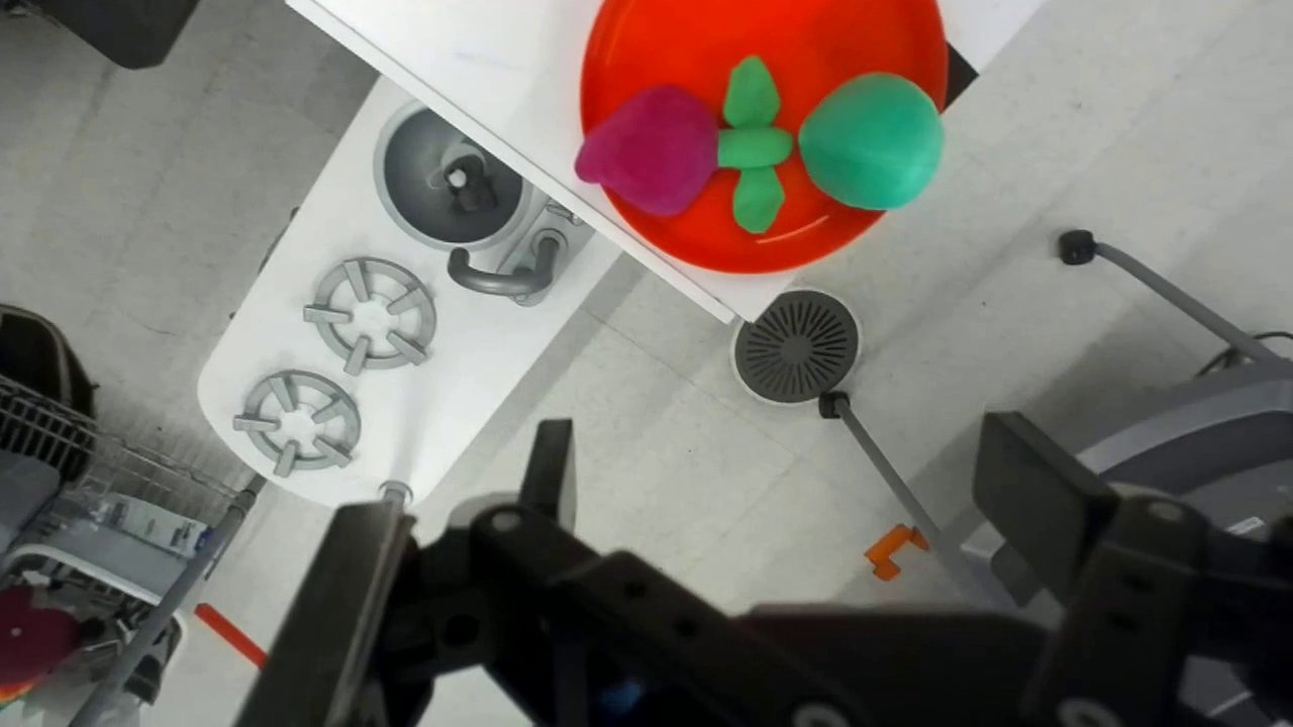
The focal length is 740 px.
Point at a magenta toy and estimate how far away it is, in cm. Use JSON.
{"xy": [652, 151], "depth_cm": 35.3}
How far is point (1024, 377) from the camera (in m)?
1.410
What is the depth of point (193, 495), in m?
1.314
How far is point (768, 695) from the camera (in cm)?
7.2
